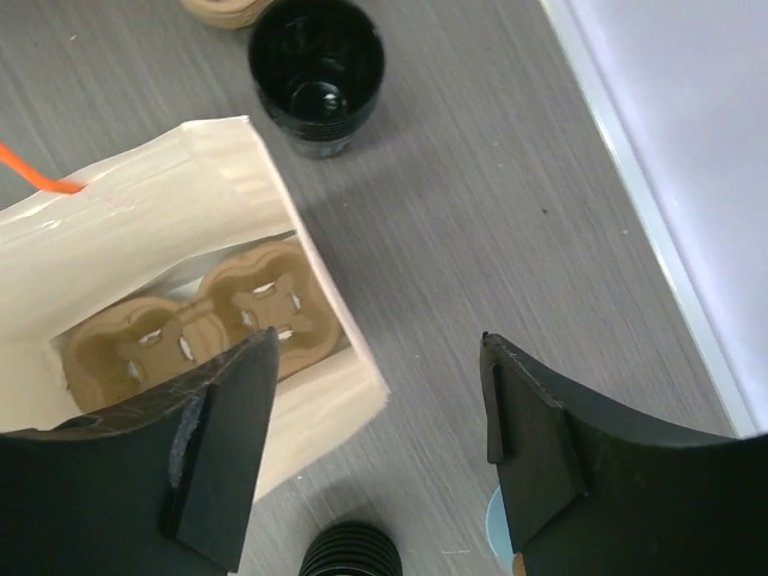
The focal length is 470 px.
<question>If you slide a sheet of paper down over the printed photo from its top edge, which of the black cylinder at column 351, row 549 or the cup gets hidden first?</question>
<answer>the cup</answer>
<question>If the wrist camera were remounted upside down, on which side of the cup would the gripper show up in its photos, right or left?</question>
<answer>left</answer>
